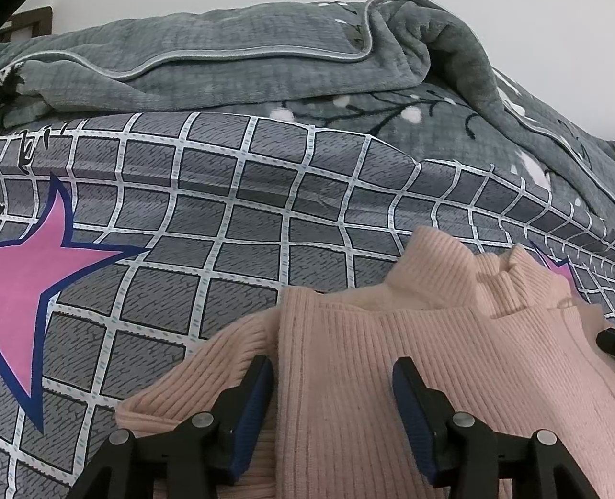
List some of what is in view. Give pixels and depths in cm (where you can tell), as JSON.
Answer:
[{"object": "grey-green blanket", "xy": [251, 72], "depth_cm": 20.6}, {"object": "pink star", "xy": [12, 292]}, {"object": "grey checked bed cover", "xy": [222, 225], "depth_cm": 19.5}, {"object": "pink ribbed sweater", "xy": [465, 363], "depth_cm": 11.2}]

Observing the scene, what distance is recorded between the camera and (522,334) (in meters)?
0.14

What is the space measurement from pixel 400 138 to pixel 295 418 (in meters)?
0.22

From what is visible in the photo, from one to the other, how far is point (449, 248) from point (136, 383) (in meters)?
0.19

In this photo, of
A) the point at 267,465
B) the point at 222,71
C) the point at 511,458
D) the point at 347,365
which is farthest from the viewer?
the point at 222,71

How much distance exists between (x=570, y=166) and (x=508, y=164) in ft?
0.43

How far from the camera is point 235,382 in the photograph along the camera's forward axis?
4.06 inches

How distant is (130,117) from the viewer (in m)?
0.17

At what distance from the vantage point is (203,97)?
0.20 meters

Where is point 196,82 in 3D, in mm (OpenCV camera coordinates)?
(-89, -134, 194)

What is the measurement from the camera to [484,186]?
0.23 m

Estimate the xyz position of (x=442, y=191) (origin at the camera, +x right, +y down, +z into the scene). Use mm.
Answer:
(112, -52, 228)

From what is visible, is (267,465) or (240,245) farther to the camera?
(240,245)

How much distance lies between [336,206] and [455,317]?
4.84 inches

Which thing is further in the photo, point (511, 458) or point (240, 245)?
point (240, 245)

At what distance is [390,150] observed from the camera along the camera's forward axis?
0.21m

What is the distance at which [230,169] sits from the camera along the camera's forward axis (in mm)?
189

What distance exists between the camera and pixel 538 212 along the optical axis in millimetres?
239
